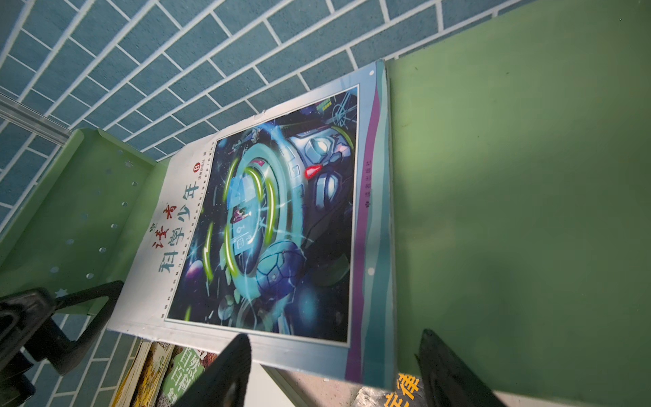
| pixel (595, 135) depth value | 103 millimetres |
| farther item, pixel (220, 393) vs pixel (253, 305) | pixel (253, 305) |
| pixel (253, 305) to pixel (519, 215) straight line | 148 millimetres |
